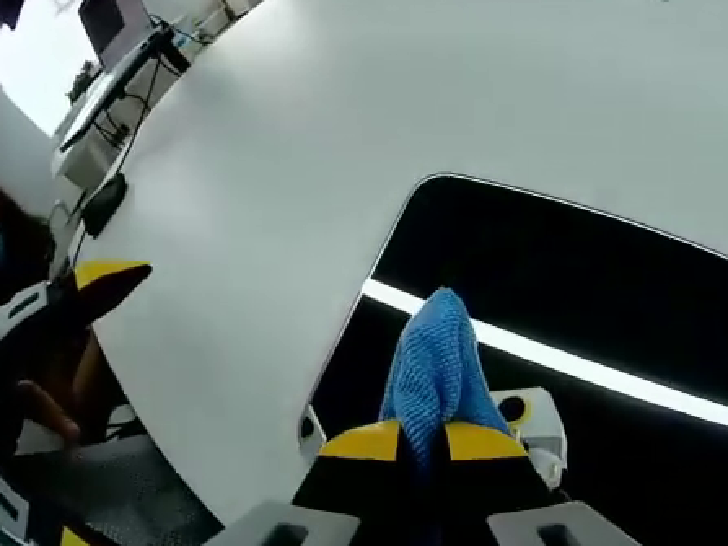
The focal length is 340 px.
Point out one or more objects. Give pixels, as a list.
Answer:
- dark mirror (596, 313)

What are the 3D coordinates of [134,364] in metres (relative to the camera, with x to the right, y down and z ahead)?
(-0.193, 0.075, 0.231)

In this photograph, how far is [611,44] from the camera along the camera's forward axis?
17.6cm

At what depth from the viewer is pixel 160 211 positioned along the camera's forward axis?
0.302 m

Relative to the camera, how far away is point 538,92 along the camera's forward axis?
0.181 metres

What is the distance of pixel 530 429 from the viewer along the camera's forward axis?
10.9 cm

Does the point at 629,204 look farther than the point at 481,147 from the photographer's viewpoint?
No

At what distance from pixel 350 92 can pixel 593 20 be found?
0.239 meters

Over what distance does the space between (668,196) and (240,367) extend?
0.254 m

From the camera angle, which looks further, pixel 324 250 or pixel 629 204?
pixel 324 250

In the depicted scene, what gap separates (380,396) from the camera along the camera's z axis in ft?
0.468

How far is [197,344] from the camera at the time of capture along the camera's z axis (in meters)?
0.205

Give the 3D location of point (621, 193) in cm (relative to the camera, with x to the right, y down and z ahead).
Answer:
(12.9, -4.1, 13.5)

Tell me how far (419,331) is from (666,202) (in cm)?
14.6

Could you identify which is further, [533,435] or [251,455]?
[251,455]

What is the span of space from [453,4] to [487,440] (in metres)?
0.386

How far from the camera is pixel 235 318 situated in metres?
0.199

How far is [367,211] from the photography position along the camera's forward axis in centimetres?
19.1
